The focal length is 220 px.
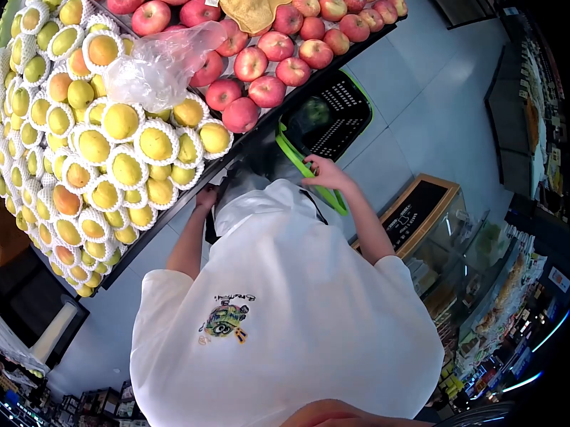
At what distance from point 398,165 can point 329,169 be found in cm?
141.0

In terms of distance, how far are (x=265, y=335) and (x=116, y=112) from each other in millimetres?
415

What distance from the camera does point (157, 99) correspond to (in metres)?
0.28

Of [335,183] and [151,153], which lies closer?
[151,153]

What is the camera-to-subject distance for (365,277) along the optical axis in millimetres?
334

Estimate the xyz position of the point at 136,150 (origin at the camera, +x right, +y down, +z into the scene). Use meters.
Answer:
(-0.286, -0.121, 0.342)

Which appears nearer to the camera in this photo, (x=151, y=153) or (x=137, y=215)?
(x=151, y=153)

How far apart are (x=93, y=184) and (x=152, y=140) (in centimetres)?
17.9

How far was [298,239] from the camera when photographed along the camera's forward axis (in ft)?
1.26

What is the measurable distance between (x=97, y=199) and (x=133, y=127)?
0.18m

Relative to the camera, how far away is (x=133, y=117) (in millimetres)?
292

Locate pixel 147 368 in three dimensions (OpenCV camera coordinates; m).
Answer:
(-0.147, 0.185, 0.167)

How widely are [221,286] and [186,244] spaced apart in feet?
0.77

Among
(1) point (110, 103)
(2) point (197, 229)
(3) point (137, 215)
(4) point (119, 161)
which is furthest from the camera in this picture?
(2) point (197, 229)

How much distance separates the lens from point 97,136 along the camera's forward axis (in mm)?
280

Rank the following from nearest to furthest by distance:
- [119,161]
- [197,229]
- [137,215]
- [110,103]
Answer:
[110,103] < [119,161] < [137,215] < [197,229]

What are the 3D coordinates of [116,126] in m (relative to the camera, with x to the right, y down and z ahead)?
(-0.290, -0.152, 0.276)

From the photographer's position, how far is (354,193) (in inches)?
20.91

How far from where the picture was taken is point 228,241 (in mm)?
379

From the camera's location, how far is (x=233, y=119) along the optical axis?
1.363 ft

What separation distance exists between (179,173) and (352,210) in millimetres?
422

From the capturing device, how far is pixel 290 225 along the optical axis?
0.41 meters
